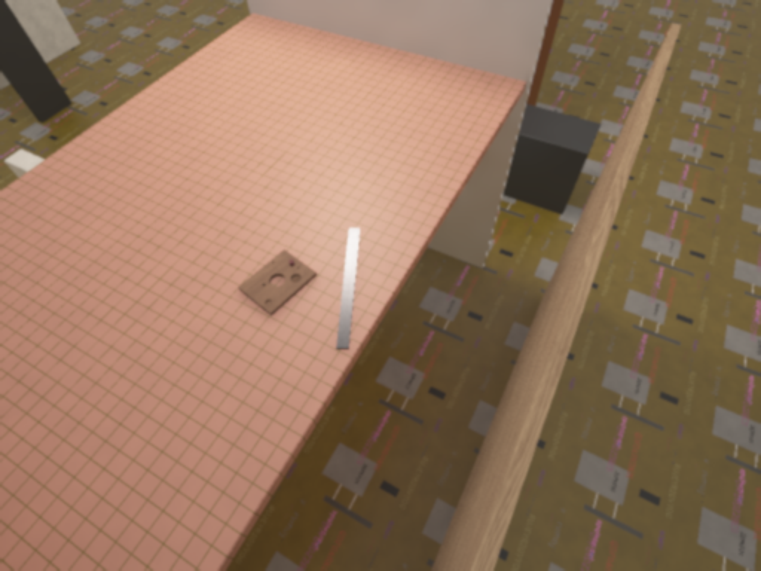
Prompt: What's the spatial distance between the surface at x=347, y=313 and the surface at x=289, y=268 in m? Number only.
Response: 0.16

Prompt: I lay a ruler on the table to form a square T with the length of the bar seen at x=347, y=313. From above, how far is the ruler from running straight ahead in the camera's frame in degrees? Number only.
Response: 88

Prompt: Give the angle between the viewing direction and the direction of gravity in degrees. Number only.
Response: 35

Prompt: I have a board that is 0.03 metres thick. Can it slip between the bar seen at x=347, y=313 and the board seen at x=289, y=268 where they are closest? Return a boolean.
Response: True

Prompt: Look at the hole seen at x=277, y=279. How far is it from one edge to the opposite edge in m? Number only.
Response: 0.03

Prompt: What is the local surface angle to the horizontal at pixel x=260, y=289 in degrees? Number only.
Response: 1

